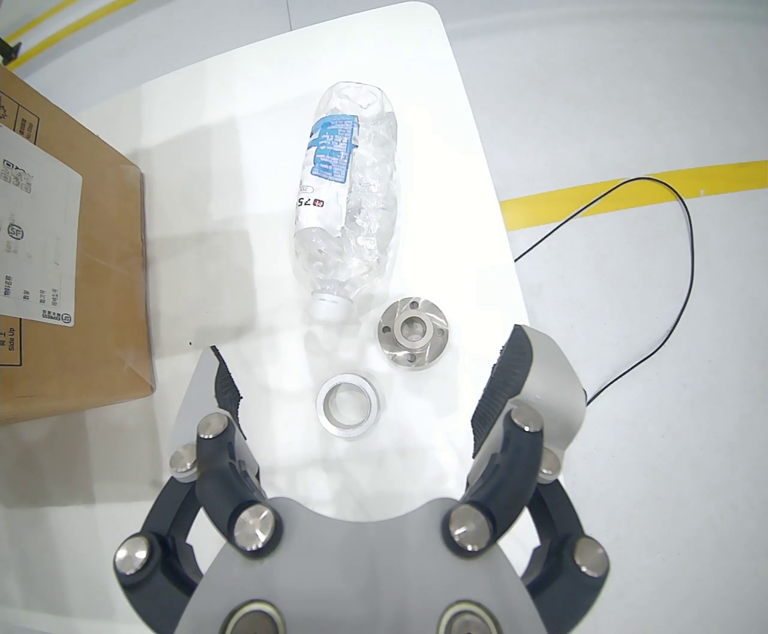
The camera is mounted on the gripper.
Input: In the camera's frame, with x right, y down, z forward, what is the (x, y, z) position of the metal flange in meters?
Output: [0.028, 0.012, 0.240]
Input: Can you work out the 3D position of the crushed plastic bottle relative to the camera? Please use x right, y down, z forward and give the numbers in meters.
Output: [-0.023, -0.088, 0.215]
